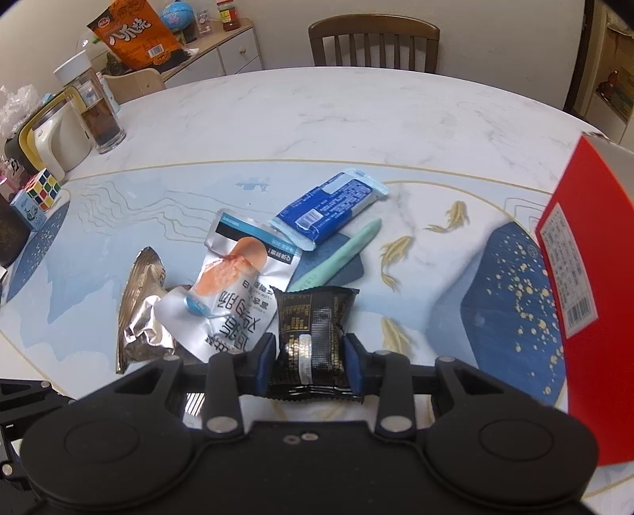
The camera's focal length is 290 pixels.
depth gap the spot at (379,163) vs the spot at (461,260): 0.07 m.
the spot at (400,75) distance from lens: 0.40 m.
the spot at (440,50) distance to camera: 0.77 m.
distance to the spot at (178,84) minus distance to the spot at (305,109): 0.23 m.
distance camera to the spot at (528,154): 0.27 m.
